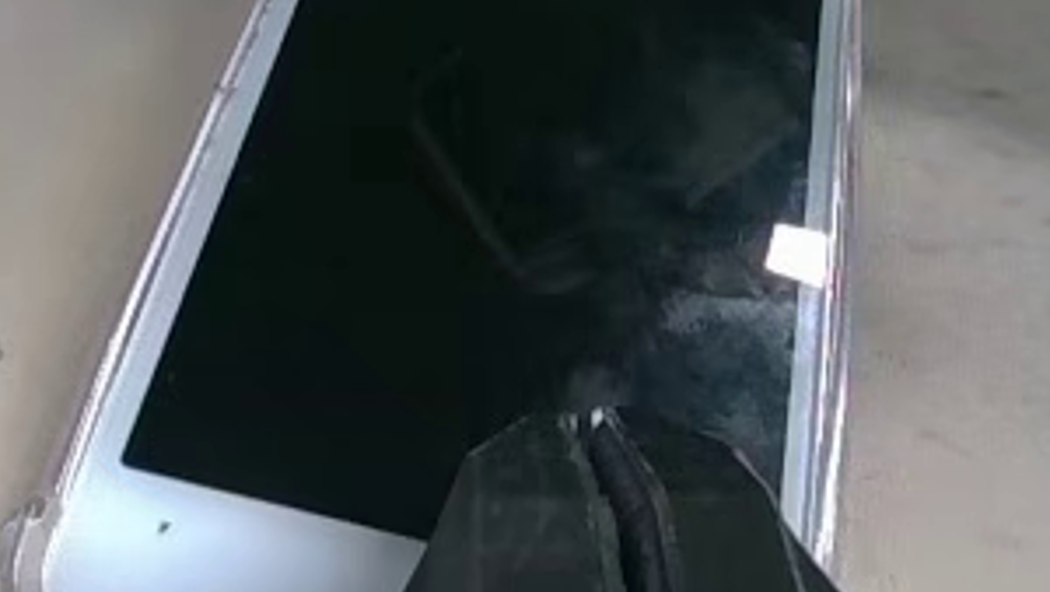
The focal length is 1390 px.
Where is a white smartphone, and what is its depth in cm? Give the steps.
Pixel: (519, 162)
Opposite edges: (168, 212), (842, 359)
Size in the image = √((842 − 168)² + (359 − 212)²) = 690 px
Real size ≈ 5.7 cm
Distance from the camera = focal length × real size ÷ size in the image = 1390 × 5.7 ÷ 690 = 11.5 cm
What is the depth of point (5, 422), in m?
0.105
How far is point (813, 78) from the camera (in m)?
0.131
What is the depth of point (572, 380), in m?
0.108
